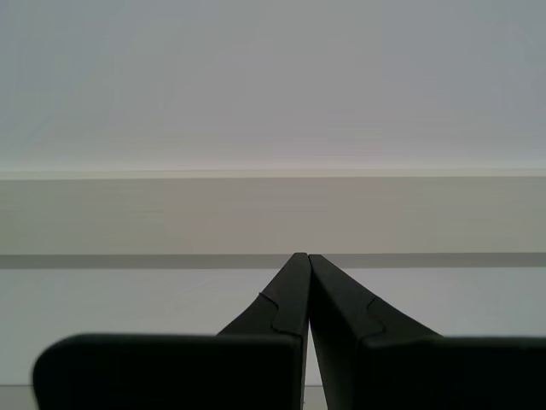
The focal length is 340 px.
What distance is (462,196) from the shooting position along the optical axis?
1.247ft

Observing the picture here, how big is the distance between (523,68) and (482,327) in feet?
0.99

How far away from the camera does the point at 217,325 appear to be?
16.87 inches

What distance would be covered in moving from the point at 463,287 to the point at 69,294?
495 mm

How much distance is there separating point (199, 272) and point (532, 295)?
0.41 metres

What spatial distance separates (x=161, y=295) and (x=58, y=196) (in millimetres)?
173

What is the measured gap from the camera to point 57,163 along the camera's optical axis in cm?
39.8

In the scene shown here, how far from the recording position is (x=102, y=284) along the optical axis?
42.4 cm

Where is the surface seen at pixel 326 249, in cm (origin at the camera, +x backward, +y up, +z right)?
(-40.3, -5.6, 6.4)

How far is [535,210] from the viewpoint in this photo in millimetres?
380

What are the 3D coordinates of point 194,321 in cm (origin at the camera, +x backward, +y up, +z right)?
(-42.7, -15.1, -9.9)

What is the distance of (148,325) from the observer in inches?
17.01

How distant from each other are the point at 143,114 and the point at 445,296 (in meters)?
0.42

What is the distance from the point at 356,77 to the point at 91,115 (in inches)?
11.78

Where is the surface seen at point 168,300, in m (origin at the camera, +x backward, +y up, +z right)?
(-0.424, -0.123, -0.132)

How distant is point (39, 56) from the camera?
14.33 inches

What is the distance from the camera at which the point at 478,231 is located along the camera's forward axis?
15.31 inches

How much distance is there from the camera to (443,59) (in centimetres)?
35.0
